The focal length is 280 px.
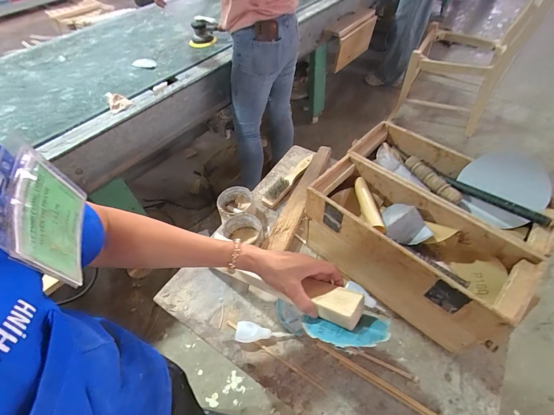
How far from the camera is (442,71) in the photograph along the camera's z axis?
6.619 feet

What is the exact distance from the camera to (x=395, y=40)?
6.153 ft

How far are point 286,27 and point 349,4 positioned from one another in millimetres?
912

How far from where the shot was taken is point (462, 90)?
226.4 centimetres

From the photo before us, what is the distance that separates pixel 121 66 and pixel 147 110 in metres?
0.271

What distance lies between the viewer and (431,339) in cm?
47.1

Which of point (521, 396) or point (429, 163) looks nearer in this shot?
point (429, 163)

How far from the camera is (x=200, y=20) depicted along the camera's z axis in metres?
1.124

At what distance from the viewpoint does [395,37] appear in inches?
73.79

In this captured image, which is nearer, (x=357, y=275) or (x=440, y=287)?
(x=440, y=287)

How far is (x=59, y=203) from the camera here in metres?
0.231

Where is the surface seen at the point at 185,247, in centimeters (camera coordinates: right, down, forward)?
(-12.2, 5.4, 37.5)

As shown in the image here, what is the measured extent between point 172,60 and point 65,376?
1178 mm

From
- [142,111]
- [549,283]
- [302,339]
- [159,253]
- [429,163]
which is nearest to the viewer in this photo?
[159,253]

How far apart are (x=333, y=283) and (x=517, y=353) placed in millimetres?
1076

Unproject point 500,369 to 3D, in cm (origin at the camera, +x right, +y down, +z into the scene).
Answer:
(35.3, 25.6, 44.4)

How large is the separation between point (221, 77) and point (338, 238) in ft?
2.919

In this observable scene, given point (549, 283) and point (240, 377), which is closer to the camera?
point (240, 377)

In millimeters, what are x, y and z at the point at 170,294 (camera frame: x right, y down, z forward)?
(-206, 167, 542)

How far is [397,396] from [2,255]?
19.87 inches

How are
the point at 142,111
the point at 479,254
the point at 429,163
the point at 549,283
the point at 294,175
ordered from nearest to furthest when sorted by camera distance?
1. the point at 479,254
2. the point at 429,163
3. the point at 294,175
4. the point at 142,111
5. the point at 549,283

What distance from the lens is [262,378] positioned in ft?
1.481

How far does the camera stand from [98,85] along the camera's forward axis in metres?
1.029
